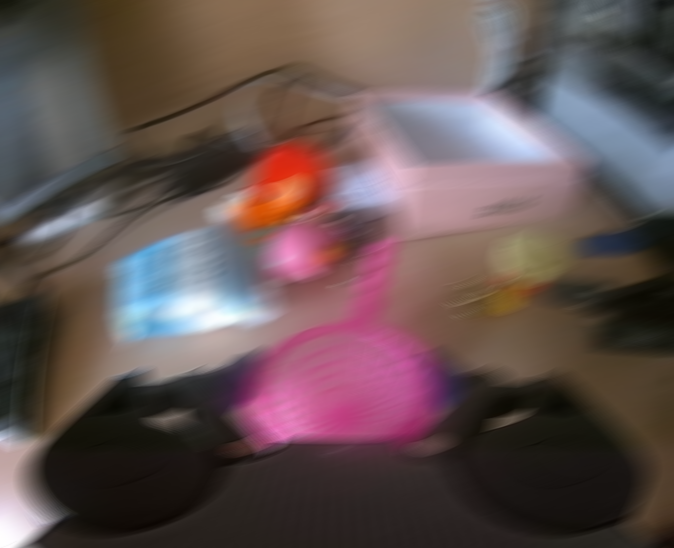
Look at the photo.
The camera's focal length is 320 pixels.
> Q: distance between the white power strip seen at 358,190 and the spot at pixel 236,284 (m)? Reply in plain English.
From the white power strip seen at 358,190 to the spot at pixel 236,284 it is 0.143 meters.
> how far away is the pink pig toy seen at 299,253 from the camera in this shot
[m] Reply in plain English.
The depth at the pink pig toy seen at 299,253 is 0.212 meters.
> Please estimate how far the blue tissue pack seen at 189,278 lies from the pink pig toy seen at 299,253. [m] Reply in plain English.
From the blue tissue pack seen at 189,278 to the pink pig toy seen at 299,253 it is 0.075 meters.
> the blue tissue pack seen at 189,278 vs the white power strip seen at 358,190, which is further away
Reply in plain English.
In this photo, of the blue tissue pack seen at 189,278 and the white power strip seen at 358,190, the more distant one is the white power strip.
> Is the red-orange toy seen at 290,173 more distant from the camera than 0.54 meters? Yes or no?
no
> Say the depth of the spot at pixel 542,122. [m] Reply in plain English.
The spot at pixel 542,122 appears at a camera distance of 0.348 meters.
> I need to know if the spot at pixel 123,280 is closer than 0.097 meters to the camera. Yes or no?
no
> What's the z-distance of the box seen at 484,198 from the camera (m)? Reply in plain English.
Relative to the camera, the box seen at 484,198 sits at a depth of 0.233 meters.
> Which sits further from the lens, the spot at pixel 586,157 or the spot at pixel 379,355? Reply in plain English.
Of the spot at pixel 379,355 and the spot at pixel 586,157, the one with the larger depth is the spot at pixel 586,157.
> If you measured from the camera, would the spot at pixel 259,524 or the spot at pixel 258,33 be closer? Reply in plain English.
Comparing the spot at pixel 259,524 with the spot at pixel 258,33, the nearer to the camera is the spot at pixel 259,524.
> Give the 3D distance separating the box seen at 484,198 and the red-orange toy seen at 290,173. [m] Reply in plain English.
As the crow flies, the box seen at 484,198 to the red-orange toy seen at 290,173 is 0.165 meters.
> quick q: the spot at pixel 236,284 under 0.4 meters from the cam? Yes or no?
yes
